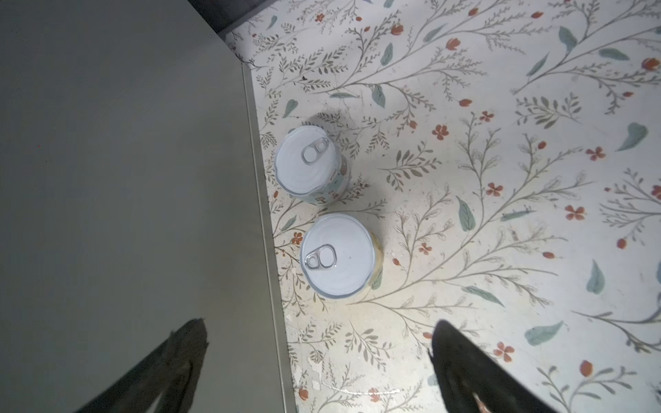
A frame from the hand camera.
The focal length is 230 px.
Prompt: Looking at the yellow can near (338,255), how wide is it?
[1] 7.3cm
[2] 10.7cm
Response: 1

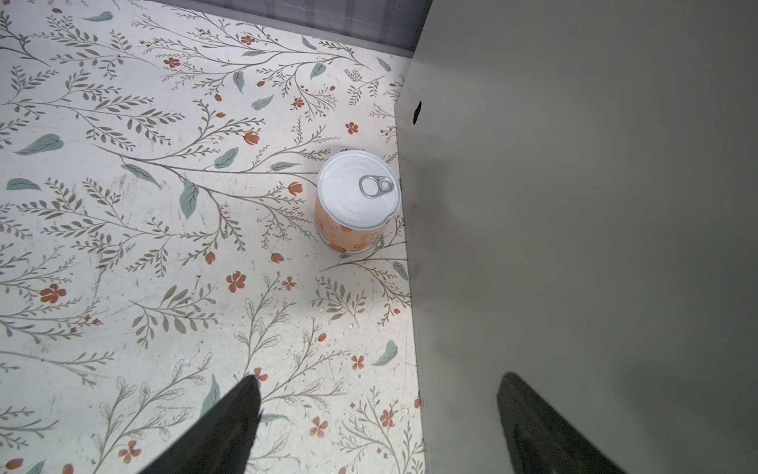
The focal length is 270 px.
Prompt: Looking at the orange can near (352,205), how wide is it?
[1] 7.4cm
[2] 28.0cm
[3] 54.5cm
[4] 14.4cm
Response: 1

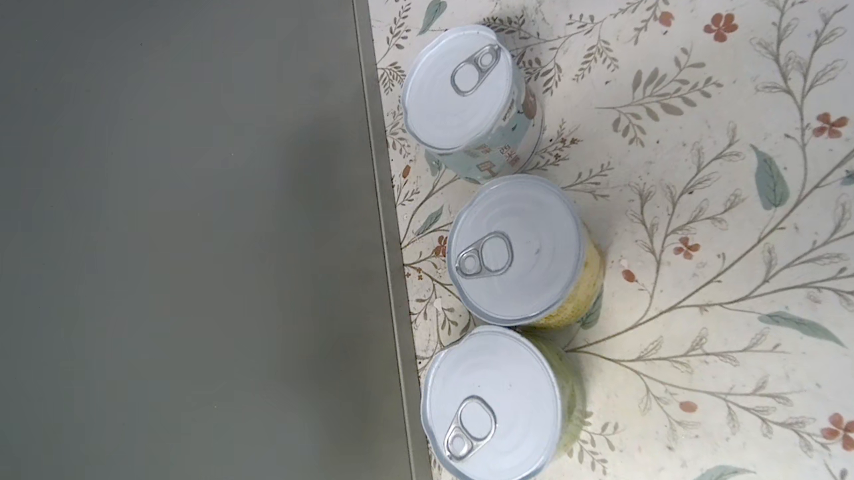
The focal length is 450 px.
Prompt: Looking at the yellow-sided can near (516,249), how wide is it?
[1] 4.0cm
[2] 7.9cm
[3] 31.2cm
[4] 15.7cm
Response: 2

